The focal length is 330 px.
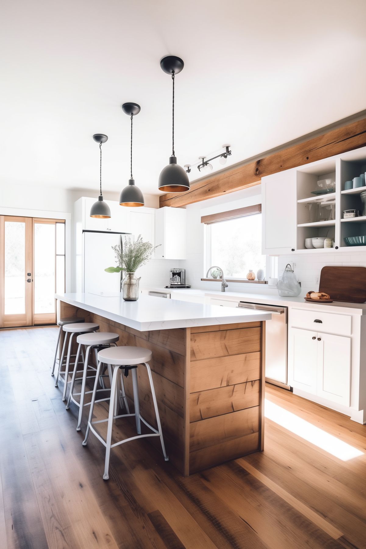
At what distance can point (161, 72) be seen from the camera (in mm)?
2547

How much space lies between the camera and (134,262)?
10.5 feet

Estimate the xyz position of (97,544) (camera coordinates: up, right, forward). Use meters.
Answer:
(-1.17, -0.37, 1.45)

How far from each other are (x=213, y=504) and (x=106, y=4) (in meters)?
2.77

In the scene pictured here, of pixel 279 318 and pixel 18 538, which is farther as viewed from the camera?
pixel 279 318

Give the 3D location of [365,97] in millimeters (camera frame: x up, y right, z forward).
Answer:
(1520, 1567, 2865)

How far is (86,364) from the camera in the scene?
2.56 metres

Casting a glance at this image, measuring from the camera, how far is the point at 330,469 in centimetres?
207

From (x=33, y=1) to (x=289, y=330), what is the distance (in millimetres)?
3194

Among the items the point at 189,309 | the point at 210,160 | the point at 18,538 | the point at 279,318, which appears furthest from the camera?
the point at 210,160

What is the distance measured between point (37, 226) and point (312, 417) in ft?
18.8

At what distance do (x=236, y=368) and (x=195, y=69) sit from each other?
7.15 ft

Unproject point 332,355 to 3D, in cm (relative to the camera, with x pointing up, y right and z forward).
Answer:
(-71, 130, 291)

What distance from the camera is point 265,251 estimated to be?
4.01 metres

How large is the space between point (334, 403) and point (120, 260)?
2372 mm

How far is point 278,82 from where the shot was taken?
8.73ft

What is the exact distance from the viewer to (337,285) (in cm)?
348

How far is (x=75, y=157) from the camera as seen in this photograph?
4.56m

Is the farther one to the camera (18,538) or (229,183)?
(229,183)

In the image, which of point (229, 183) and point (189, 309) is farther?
point (229, 183)

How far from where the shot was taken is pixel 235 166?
4.88 m

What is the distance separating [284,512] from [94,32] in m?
2.94

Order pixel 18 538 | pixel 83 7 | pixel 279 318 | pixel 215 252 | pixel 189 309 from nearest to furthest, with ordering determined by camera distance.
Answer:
pixel 18 538 → pixel 83 7 → pixel 189 309 → pixel 279 318 → pixel 215 252
